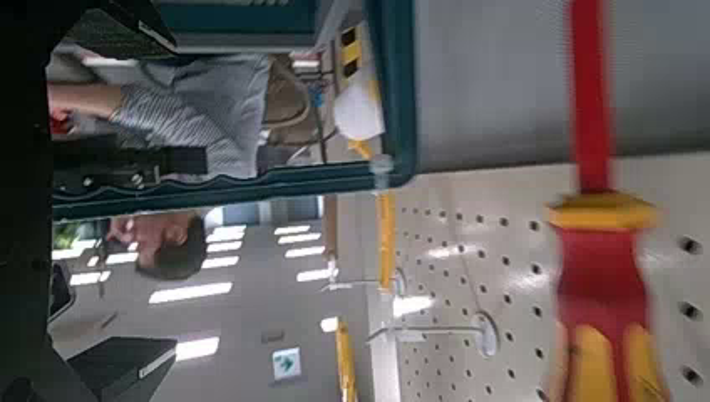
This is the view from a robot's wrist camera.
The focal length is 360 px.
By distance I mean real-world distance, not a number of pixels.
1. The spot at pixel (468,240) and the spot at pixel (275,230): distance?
I get 143.8 inches.
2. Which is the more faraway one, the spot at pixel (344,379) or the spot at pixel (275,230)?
The spot at pixel (275,230) is more distant.
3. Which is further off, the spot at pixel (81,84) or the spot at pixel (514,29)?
The spot at pixel (81,84) is further away.
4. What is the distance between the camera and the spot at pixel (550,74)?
9.7 inches or so.
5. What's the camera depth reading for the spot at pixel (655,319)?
6.7 inches.
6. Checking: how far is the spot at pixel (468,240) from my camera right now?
Maybe 12.2 inches.
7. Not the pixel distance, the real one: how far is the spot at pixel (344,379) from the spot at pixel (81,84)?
Looks like 34.8 inches.
